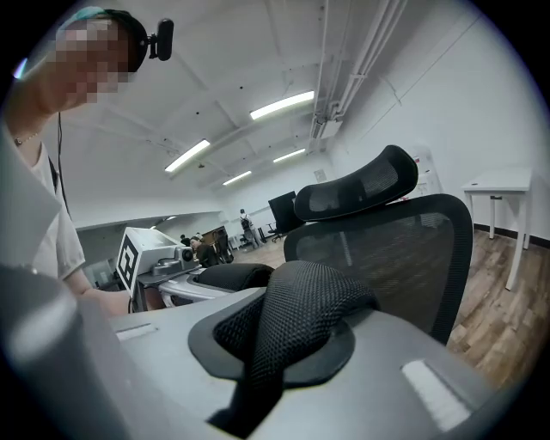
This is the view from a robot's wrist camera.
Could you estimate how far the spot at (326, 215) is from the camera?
38.1 cm
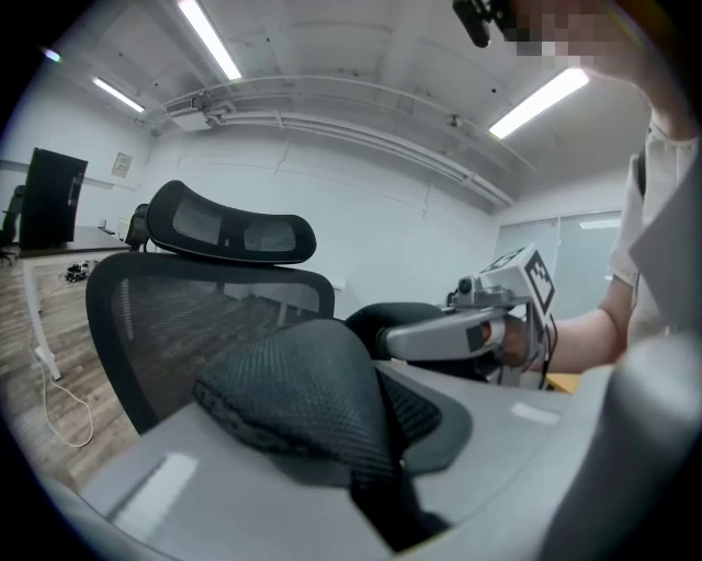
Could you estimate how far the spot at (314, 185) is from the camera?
231.8 cm
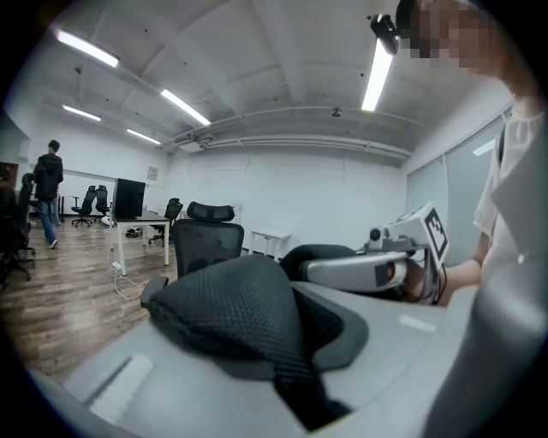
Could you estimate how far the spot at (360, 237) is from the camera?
248.2 cm
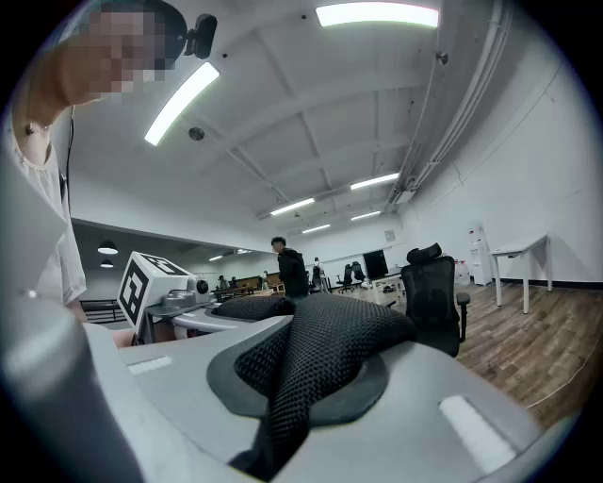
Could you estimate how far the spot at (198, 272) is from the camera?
543.7 cm
